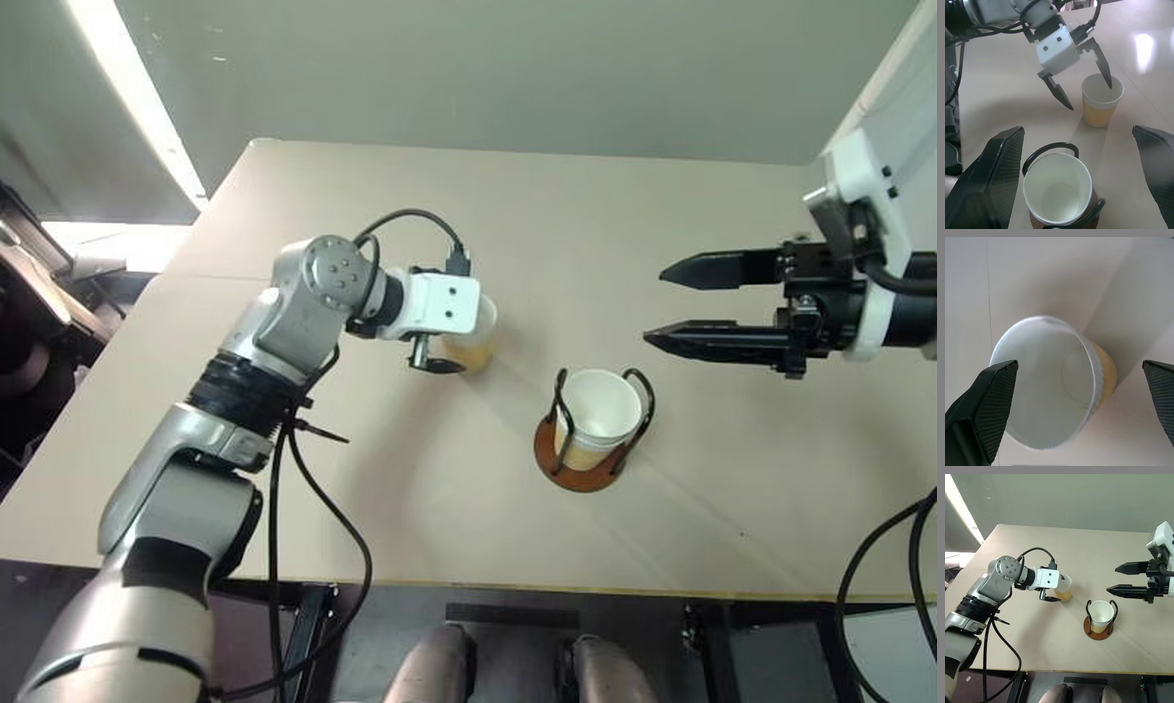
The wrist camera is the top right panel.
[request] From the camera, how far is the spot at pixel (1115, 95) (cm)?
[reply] 32.2 cm.
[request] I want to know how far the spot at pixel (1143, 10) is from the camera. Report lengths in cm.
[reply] 65.3 cm.
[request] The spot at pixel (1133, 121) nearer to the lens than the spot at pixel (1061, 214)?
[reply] No.
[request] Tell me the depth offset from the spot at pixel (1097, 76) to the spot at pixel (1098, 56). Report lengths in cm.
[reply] -4.9 cm.
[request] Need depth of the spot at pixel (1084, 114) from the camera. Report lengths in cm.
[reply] 35.7 cm.
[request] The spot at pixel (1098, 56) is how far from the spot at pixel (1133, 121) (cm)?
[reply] 15.9 cm.
